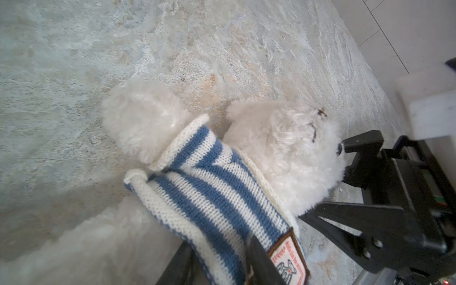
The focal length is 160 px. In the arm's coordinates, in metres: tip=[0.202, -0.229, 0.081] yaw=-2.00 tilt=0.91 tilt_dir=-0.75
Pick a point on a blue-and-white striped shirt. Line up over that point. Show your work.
Blue-and-white striped shirt: pixel (209, 197)
Going straight down, the gripper lands at: (218, 244)
Error right in the picture: about -0.009 m
Error up in the picture: about 0.024 m
Picture right, in the arm's axes = (cos(yaw), sin(yaw)) = (cos(-2.00), sin(-2.00)) = (-0.416, -0.909)
Picture up, in the arm's axes = (-sin(yaw), cos(yaw)) = (0.909, -0.416)
Move = error right * picture right + error up * picture up = -0.009 * (-0.416, -0.909) + 0.024 * (0.909, -0.416) = (0.026, -0.002) m
Target = tip + move = (0.202, -0.229) + (0.026, -0.002) = (0.228, -0.231) m
Distance to move = sqrt(0.026^2 + (-0.002)^2) = 0.026 m
Lined up already (within 0.02 m)? 0.026 >= 0.02, so no
